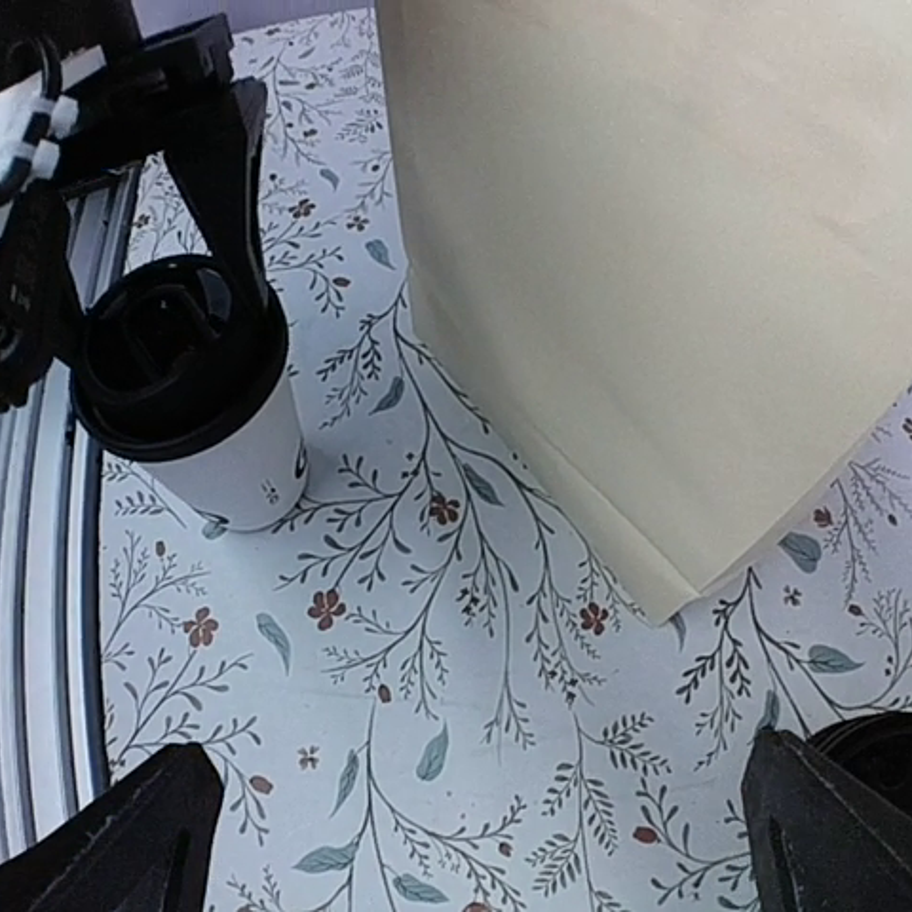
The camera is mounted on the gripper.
Determine the displacement, expressed in the gripper frame, that brings the fingertips to the black lid at pixel (181, 360). Round it. -> Go 10 cm left, 3 cm up and 13 cm forward.
